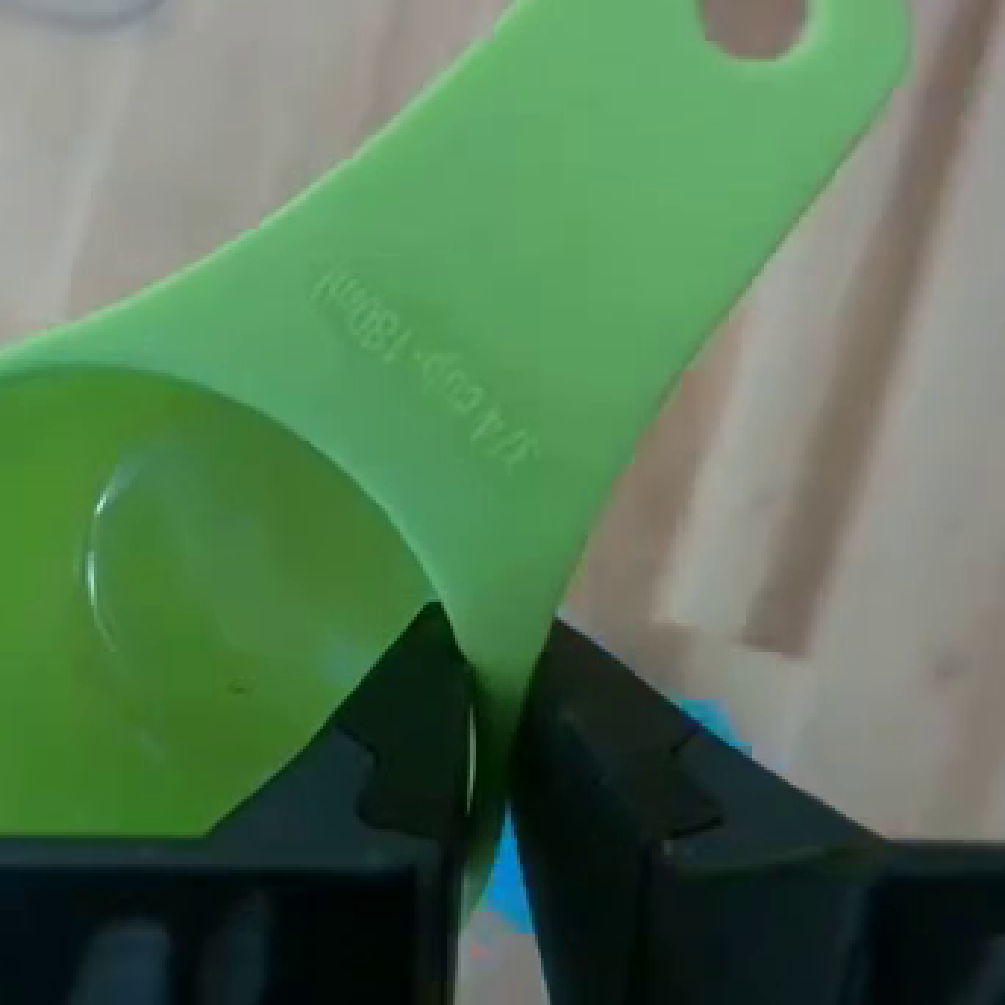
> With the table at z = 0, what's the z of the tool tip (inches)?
around 5.9 inches
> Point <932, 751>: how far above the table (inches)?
around 0.0 inches
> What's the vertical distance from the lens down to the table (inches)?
around 10.2 inches
